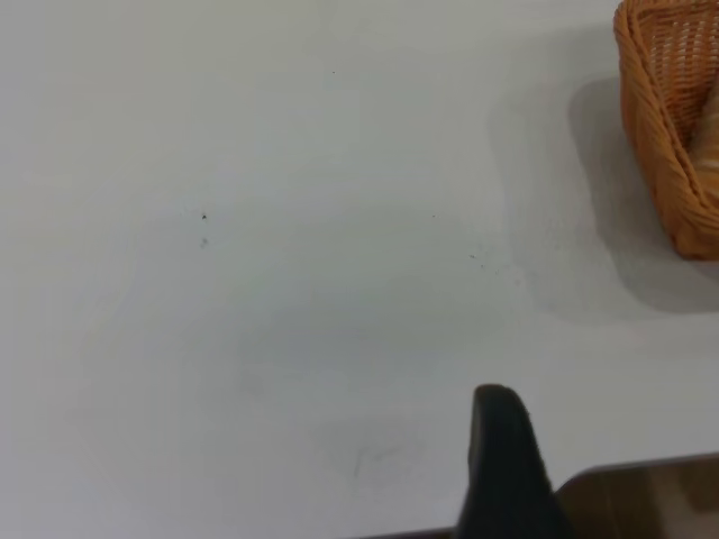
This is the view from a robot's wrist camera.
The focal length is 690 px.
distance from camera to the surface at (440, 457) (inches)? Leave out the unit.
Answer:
15.4
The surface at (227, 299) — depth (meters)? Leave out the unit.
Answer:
0.455
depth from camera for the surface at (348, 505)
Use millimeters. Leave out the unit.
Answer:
381
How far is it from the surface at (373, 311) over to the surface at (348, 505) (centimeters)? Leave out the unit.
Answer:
12.4
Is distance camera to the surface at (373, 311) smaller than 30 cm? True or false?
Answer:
False.
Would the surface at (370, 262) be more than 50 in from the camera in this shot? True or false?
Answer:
False.
